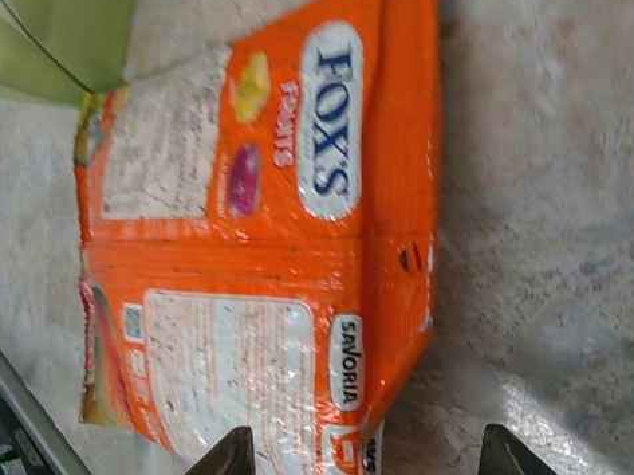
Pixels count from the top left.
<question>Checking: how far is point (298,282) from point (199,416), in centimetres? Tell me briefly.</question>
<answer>Around 5.3 centimeters, point to point.</answer>
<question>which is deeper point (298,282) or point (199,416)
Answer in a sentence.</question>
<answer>It's point (199,416).</answer>
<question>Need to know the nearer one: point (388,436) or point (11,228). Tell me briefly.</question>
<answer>Looks like point (388,436).</answer>
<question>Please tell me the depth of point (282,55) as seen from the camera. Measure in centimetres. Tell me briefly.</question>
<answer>Roughly 12.9 centimeters.</answer>
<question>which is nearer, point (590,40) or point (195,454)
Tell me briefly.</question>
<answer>Point (590,40), I think.</answer>
